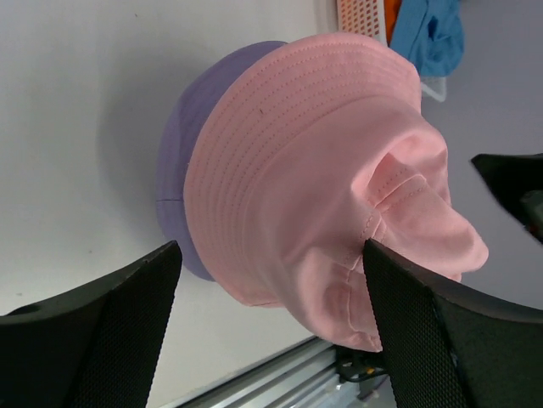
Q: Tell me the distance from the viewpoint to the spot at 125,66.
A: around 31 cm
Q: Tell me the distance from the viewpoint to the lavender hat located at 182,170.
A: around 21 cm
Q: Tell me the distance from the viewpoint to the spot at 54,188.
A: around 27 cm
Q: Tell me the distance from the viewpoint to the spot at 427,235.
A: around 18 cm
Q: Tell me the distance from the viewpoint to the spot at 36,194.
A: around 26 cm
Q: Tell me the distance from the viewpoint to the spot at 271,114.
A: around 19 cm
